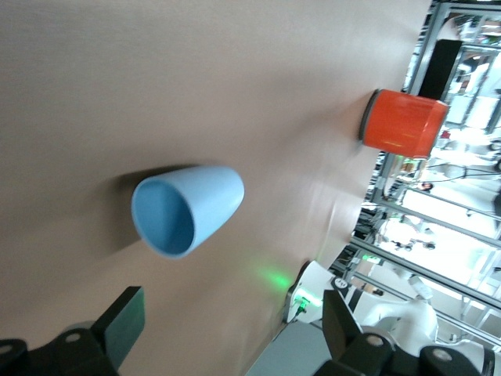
width (the orange can):
19.9 cm.
the orange can depth (from camera):
82.4 cm.
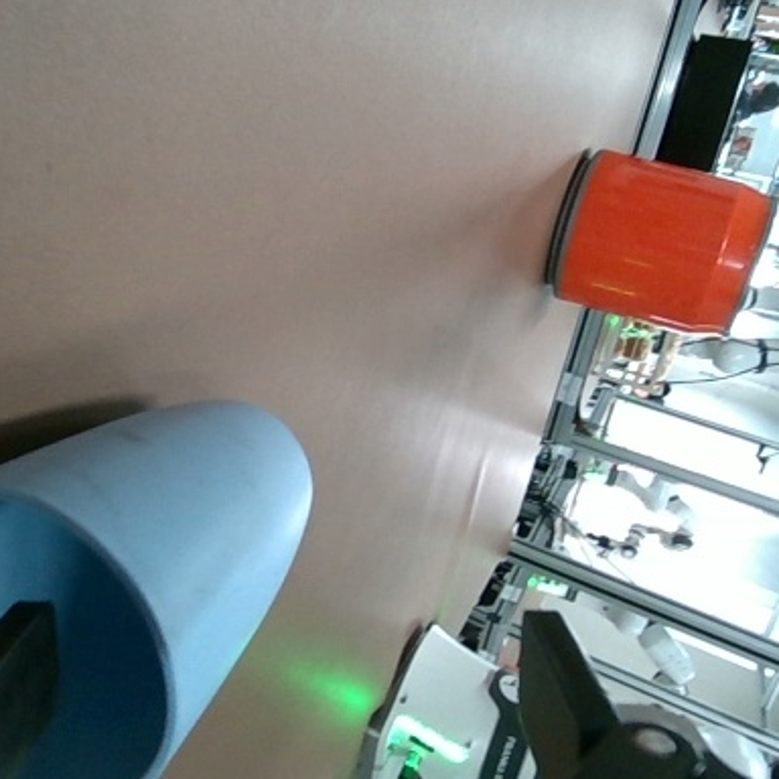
the orange can depth (from camera):
79.8 cm.
